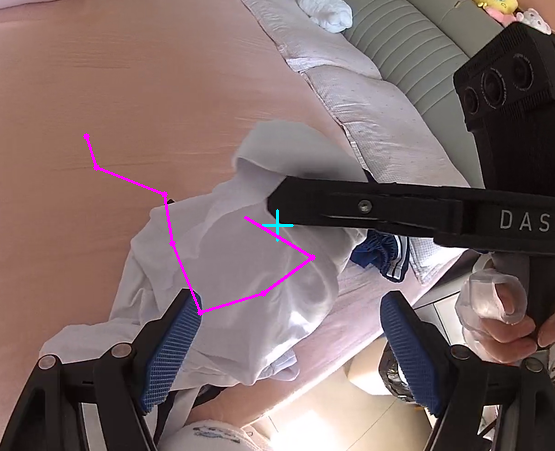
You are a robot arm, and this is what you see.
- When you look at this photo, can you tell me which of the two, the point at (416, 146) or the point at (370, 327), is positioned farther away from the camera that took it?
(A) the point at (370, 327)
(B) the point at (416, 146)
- (B)
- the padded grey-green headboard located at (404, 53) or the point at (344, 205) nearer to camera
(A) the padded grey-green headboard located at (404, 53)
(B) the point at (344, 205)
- (B)
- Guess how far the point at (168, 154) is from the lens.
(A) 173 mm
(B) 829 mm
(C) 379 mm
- (C)
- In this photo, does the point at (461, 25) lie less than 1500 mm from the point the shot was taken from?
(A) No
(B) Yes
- (B)
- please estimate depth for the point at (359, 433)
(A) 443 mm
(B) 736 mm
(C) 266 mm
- (B)
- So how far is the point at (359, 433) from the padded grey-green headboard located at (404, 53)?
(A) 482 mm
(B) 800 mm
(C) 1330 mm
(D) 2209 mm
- (C)
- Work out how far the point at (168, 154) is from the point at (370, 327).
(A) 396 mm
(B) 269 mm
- (A)
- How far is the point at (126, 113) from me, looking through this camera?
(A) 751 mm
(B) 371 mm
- (B)
